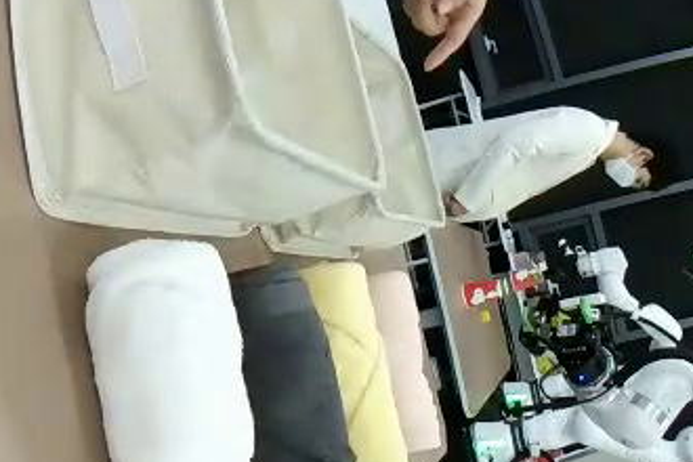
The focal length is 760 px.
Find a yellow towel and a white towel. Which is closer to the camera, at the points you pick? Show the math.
Yellow towel: pixel (339, 288), depth ≈ 70.4 cm
White towel: pixel (162, 326), depth ≈ 38.8 cm
Compare the depths: 38.8 < 70.4
Closer to the camera: white towel
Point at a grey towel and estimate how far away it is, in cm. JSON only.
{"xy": [303, 456], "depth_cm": 53.8}
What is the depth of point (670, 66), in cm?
373.0
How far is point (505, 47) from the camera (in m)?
3.944
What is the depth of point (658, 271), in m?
3.977
